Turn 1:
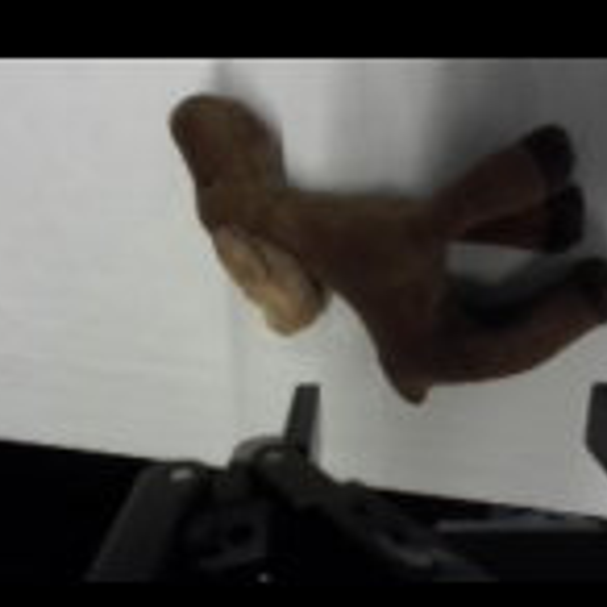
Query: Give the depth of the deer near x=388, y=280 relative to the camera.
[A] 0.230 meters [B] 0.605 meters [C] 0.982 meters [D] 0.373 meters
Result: A
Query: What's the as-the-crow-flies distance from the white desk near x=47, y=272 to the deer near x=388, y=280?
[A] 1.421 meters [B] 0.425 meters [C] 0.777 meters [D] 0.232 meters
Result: D
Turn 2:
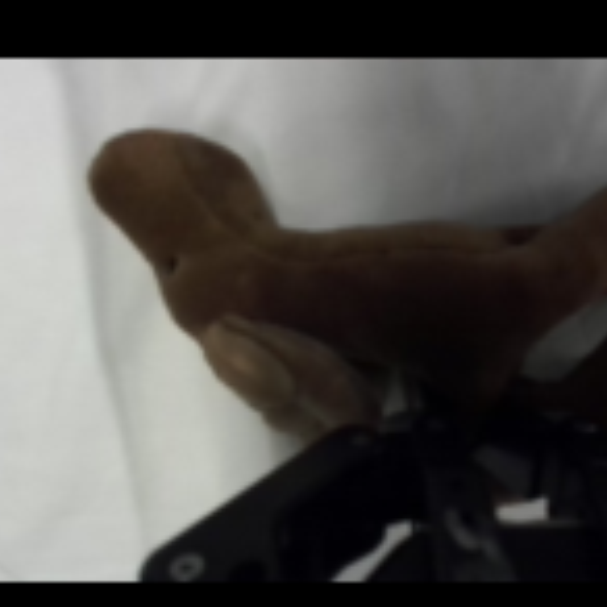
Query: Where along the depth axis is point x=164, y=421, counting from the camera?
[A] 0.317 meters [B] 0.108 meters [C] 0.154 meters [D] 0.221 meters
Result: D
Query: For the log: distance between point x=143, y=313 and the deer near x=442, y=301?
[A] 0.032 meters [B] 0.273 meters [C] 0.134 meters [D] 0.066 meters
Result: C
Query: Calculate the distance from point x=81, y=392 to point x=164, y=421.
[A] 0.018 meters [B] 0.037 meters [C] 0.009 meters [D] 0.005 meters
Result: B
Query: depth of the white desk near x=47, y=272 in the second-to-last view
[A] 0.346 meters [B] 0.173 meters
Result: A
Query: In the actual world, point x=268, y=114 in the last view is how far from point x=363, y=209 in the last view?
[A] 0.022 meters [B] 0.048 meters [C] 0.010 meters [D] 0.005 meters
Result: B
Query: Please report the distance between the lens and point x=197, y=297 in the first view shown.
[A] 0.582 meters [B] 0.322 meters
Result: B
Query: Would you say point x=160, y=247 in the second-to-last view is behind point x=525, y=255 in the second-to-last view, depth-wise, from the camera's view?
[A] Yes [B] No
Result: A
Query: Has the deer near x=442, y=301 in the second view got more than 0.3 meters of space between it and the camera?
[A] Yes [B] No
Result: B
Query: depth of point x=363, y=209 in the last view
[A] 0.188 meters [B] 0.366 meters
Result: A
